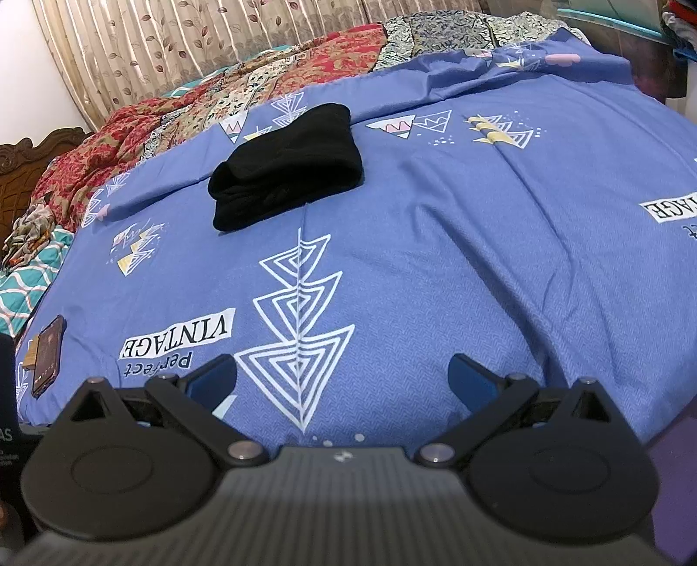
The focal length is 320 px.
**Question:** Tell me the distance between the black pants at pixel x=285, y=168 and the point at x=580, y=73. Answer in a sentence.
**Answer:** The direct distance between the black pants at pixel x=285, y=168 and the point at x=580, y=73 works out to 58.7 centimeters.

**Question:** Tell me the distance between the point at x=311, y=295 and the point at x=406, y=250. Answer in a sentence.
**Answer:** The direct distance between the point at x=311, y=295 and the point at x=406, y=250 works out to 8.3 centimeters.

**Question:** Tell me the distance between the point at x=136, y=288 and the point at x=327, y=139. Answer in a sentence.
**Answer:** The direct distance between the point at x=136, y=288 and the point at x=327, y=139 works out to 31.6 centimeters.

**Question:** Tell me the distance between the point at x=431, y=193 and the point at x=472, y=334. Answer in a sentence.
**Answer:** The direct distance between the point at x=431, y=193 and the point at x=472, y=334 works out to 14.3 centimeters.

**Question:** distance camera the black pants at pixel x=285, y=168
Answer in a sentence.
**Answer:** Looking through the camera, the black pants at pixel x=285, y=168 is about 35.0 centimeters away.

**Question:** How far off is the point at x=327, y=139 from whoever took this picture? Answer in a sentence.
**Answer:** Looking through the camera, the point at x=327, y=139 is about 37.0 centimeters away.

